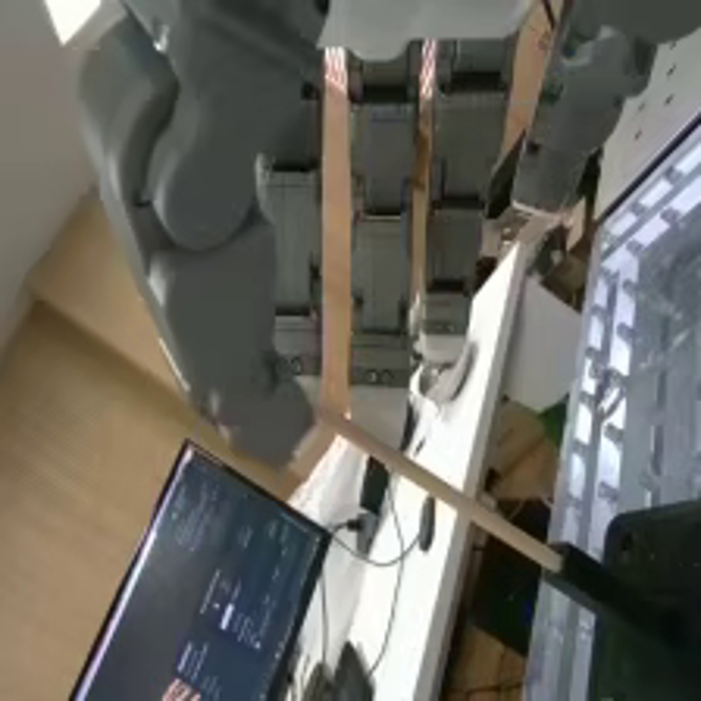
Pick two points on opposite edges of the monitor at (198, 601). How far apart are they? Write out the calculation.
Physical size ≈ 32.3 cm
Endpoints: (130, 571), (293, 644)
Apparent size = √((293 − 130)² + (644 − 571)²) = 179 px
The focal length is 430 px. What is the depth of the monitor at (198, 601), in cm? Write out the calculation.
Depth = focal length × physical size ÷ apparent size = 430 × 32.3 ÷ 179 = 77.6 cm
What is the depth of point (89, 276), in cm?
247.5
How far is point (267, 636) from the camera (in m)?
0.777
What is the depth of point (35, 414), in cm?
247.1
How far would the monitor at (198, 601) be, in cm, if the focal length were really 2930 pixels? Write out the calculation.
Depth = focal length × physical size ÷ apparent size = 2930 × 32.3 ÷ 179 = 528.7 cm
